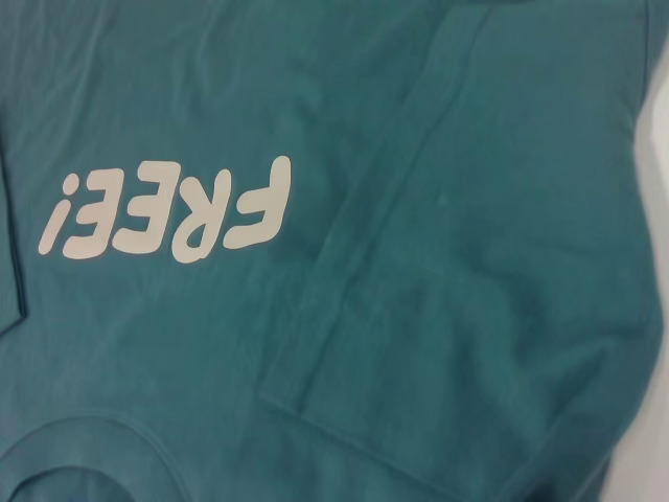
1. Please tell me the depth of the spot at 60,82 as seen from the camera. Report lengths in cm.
40.0
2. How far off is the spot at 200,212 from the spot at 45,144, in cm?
14.3
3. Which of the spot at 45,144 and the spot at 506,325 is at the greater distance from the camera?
spot at 45,144
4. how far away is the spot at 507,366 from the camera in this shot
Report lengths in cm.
21.5
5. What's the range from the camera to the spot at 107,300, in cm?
32.0
